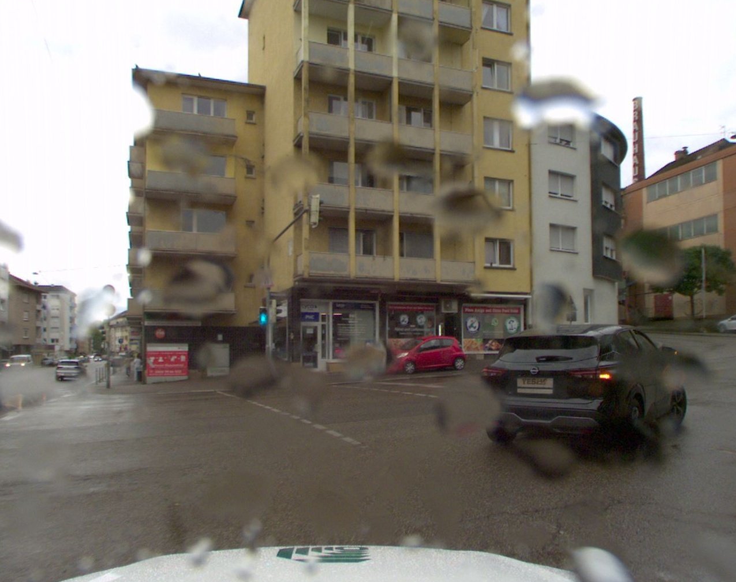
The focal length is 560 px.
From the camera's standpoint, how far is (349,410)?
11.3m

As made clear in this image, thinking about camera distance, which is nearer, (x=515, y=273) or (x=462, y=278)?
(x=462, y=278)

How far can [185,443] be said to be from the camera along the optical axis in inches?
314

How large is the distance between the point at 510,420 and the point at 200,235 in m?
23.7

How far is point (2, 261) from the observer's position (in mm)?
69931

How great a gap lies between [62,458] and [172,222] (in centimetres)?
2283

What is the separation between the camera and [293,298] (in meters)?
24.3

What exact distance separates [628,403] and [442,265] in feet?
64.5

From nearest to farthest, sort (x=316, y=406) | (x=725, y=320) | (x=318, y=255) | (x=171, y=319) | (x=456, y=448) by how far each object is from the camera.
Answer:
(x=456, y=448) → (x=316, y=406) → (x=318, y=255) → (x=171, y=319) → (x=725, y=320)

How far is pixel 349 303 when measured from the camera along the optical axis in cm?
2547

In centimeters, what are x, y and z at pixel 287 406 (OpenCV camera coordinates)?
(-188, 258, 1239)

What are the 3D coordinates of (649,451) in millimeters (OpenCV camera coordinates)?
(3399, 1951, 7088)

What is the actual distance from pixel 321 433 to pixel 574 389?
12.4 ft

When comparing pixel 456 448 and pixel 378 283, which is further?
pixel 378 283

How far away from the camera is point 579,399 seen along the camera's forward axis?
6.49 metres

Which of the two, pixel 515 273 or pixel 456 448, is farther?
pixel 515 273

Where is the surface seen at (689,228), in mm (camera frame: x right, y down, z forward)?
(33106, -6158, 62744)

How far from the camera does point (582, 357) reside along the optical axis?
6609mm

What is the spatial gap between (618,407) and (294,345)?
18.7 meters

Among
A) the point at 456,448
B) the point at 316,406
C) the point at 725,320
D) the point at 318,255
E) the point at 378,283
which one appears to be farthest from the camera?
the point at 725,320

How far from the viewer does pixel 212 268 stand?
2920cm

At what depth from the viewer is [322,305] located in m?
25.3

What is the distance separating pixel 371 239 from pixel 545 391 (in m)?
20.5
